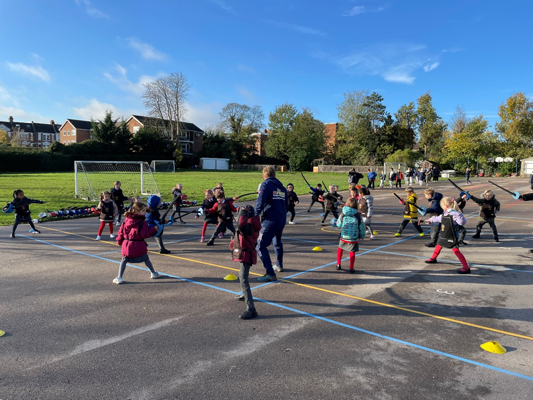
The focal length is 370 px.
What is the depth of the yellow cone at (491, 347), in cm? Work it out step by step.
Edges: (481, 344), (506, 350)
Actual size ≈ 31.1 cm
Apparent size = √((506 − 481)² + (350 − 344)²) = 26 px
Distance from the camera = focal length × actual size / apparent size = 370 × 31.1 / 26 = 442.6 cm
